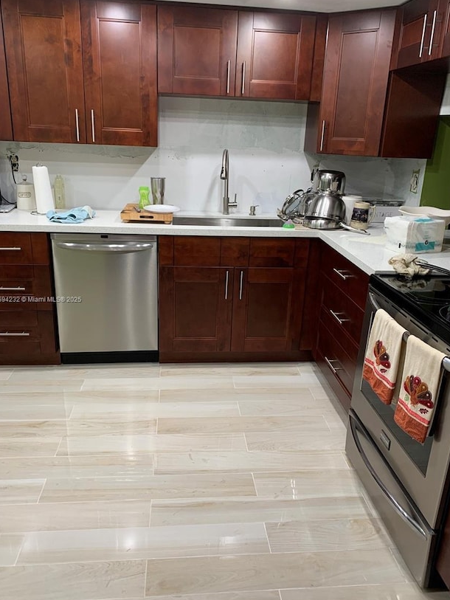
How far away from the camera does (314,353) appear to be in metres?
3.23

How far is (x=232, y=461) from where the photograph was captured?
2.29 meters

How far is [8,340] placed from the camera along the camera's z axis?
9.92 feet

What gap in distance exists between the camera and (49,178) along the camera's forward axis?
320 centimetres

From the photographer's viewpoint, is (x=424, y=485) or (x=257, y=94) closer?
(x=424, y=485)

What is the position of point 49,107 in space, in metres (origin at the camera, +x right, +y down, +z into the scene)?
(-1.07, -1.18, 2.93)

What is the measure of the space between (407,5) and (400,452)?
7.83 feet

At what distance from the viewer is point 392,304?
1901 millimetres

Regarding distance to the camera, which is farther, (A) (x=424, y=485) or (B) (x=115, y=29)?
(B) (x=115, y=29)

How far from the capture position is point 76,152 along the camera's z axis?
330cm

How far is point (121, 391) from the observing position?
2.86 meters

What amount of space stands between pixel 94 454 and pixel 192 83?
222cm

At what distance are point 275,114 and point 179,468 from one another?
2.45 metres

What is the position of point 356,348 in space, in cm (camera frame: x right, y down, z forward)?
(66, 24, 242)

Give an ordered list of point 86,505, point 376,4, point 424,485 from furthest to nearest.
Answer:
point 376,4
point 86,505
point 424,485

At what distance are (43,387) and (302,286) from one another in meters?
1.72

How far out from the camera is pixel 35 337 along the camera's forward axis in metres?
3.04

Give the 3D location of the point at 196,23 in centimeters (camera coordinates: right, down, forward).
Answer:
(-17, -164, 287)

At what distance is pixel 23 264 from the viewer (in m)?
2.89

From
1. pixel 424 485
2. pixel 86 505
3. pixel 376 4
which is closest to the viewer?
pixel 424 485

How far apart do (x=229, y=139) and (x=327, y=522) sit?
8.25 ft

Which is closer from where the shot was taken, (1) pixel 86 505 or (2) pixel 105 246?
(1) pixel 86 505

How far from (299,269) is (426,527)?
1.76m
